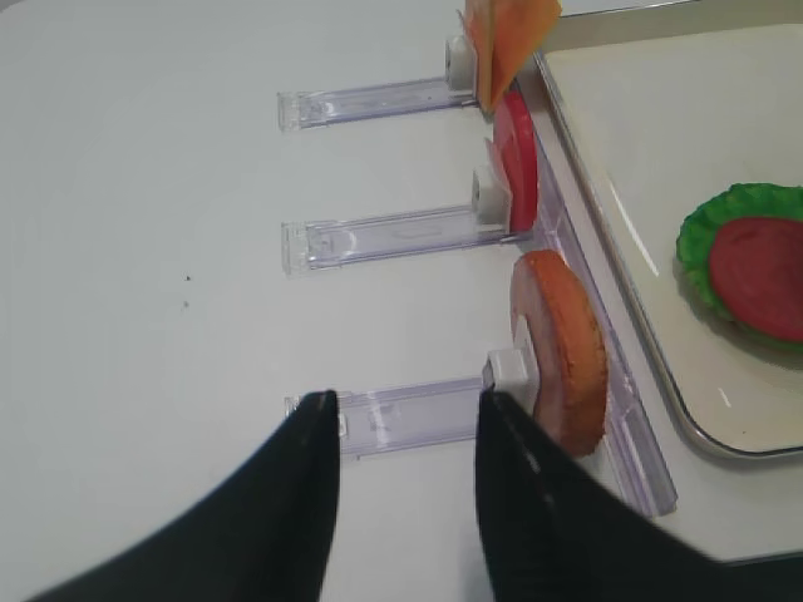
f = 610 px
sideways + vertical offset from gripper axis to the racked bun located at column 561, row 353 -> It's 0.063m right and 0.049m down.
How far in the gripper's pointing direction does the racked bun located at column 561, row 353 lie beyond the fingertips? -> Still 0.114m.
